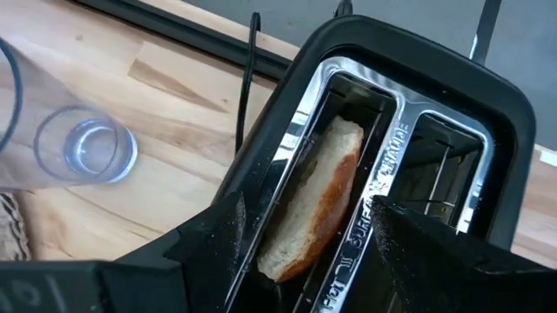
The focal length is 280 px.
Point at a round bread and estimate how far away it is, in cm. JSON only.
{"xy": [315, 202], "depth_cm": 12.4}
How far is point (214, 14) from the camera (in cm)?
28.2
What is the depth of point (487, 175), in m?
0.139
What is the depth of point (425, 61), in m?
0.139
